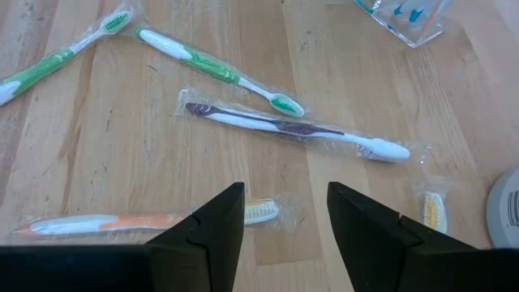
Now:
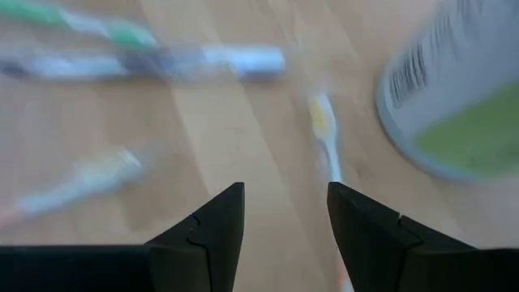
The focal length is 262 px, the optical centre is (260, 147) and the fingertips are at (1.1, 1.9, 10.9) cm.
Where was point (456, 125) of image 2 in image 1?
out of view
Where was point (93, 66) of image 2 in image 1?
[254, 122]
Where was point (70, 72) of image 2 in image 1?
[236, 122]
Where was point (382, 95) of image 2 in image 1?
[497, 209]
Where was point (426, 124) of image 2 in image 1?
out of view
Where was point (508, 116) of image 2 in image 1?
out of view
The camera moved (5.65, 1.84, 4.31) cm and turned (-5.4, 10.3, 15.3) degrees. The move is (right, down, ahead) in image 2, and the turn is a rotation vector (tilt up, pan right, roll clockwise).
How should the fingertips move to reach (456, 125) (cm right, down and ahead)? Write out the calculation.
Same point in image 1: out of view, so can't triangulate
Depth by eye ≈ 12.9 cm
Right of the camera ≈ 9.8 cm
Down from the camera ≈ -1.1 cm
Offset = (right, down, depth) − fingertips = (9.8, -1.1, 12.9) − (1.1, 1.9, 10.9) = (8.7, -3.0, 2.0) cm
Would the fingertips close on that exact spot? no
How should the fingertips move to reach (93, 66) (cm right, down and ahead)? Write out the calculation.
Same point in image 1: (254, 122)
Lens distortion: small
With the camera's turn undone = (254, 122) rotated by (5.4, -10.3, -15.3) degrees = (196, 105)
Shift in x = 196 − 93 = 103 px
Pixels from centre = 196 − 260 = -64 px
Depth = (focal length × move right − pixels from centre × move ahead) / shift = (262 × 5.65 − (-64) × 4.31) / 103 = (1480.3 − (-275.84)) / 103 = 1756.14 / 103 = 17.0 cm
Right of the camera ≈ -11.0 cm
Down from the camera ≈ -5.3 cm
Offset = (right, down, depth) − fingertips = (-11.0, -5.3, 17.0) − (1.1, 1.9, 10.9) = (-12.1, -7.2, 6.1) cm
Would the fingertips close on that exact spot? no
